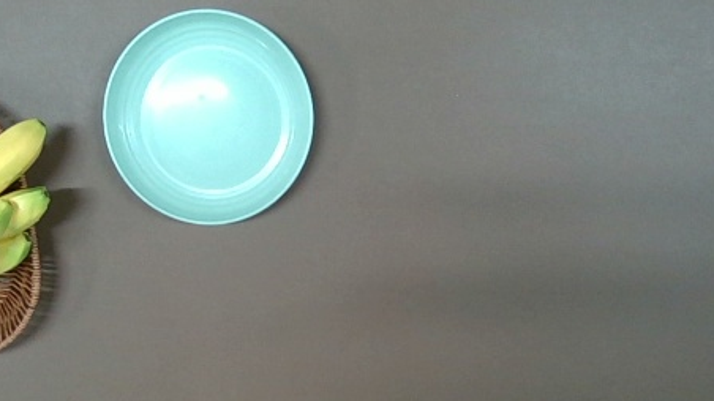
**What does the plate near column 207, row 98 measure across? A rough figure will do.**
Around 197mm across.

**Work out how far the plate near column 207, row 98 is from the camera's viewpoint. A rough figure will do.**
The plate near column 207, row 98 sits about 588mm away.

